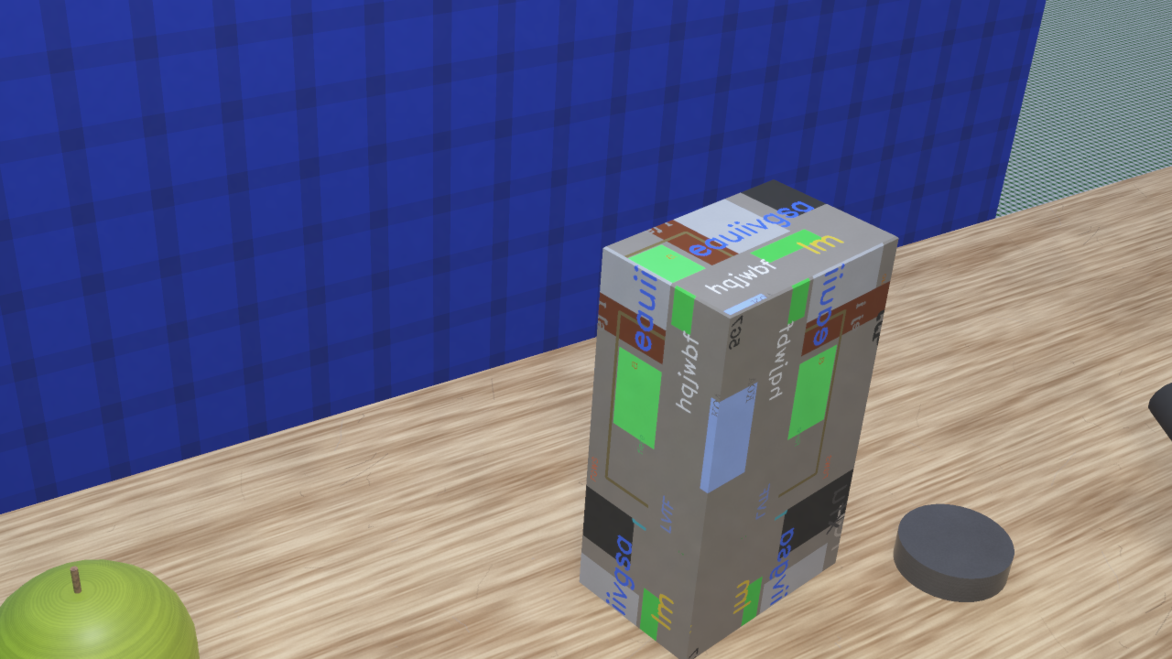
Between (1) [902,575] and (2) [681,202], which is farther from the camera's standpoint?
(2) [681,202]

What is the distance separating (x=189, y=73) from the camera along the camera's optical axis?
850 millimetres

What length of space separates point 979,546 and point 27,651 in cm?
38.6

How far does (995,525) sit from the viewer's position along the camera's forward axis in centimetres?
63.1

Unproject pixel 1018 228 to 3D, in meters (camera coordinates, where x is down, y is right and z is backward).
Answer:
(-0.065, 0.279, -0.914)

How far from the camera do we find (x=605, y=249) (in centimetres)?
51.8

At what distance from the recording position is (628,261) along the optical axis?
511 mm

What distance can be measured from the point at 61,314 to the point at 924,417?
52.4 centimetres

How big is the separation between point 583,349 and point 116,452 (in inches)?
14.62

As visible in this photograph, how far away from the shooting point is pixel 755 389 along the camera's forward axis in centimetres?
51.3

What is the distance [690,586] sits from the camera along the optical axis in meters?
0.546

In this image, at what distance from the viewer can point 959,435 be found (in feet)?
2.340

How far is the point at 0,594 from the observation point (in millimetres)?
579

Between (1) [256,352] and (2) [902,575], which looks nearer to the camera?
(2) [902,575]

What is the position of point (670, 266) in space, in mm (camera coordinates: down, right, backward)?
(-22, 30, -508)

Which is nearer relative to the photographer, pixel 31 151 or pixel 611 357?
pixel 611 357

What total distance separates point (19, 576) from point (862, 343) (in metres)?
0.358
